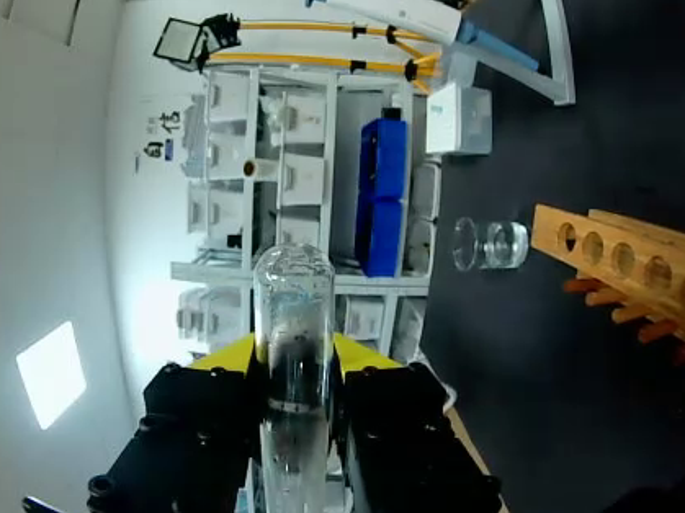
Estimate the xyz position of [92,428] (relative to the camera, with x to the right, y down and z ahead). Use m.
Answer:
(-1.951, 1.521, 2.023)

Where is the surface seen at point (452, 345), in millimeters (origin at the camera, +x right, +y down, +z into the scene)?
(205, 167, 605)

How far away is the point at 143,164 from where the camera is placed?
2150 mm

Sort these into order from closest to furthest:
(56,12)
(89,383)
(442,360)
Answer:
(442,360), (56,12), (89,383)

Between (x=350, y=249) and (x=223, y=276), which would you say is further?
(x=350, y=249)

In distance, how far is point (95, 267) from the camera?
215.6cm

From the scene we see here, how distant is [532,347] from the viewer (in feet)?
1.20

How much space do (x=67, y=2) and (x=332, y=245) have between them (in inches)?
99.62

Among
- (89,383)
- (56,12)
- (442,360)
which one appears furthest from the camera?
(89,383)

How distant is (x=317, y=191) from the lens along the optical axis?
68.95 inches

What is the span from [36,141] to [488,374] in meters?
2.29

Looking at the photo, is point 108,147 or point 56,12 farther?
point 108,147

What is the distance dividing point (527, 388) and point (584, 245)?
9.54 inches

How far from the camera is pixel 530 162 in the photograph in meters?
0.38

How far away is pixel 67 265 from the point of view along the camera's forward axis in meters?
1.80

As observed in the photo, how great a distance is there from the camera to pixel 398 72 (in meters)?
1.56

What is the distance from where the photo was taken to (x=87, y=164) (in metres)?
1.90

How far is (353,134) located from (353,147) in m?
0.09

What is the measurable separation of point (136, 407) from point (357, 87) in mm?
3406

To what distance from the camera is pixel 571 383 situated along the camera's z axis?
0.928ft

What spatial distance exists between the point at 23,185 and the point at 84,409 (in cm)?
176.8

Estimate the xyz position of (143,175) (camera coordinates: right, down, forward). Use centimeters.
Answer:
(-145.1, -56.8, 217.2)
